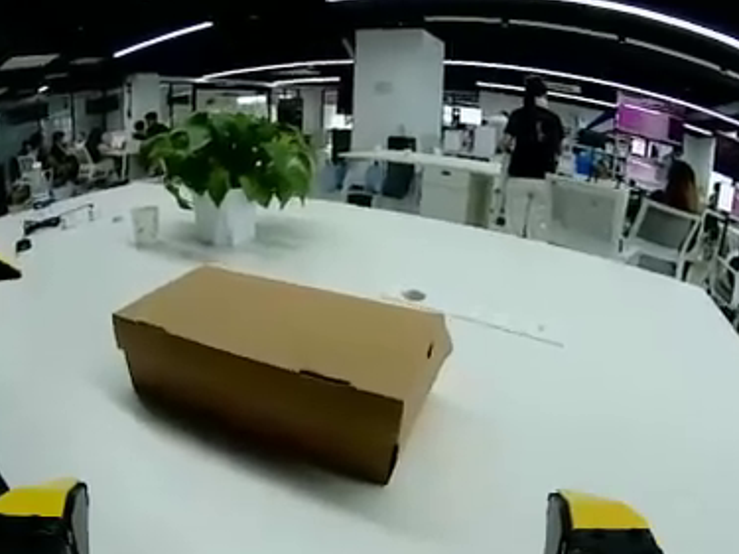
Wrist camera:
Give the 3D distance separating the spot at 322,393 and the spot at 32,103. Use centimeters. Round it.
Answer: It comes to 685 cm.
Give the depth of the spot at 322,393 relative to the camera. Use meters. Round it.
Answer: Roughly 0.29 m.
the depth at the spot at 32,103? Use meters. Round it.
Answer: 4.27 m or so.
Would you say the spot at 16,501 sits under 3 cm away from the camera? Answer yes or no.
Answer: no
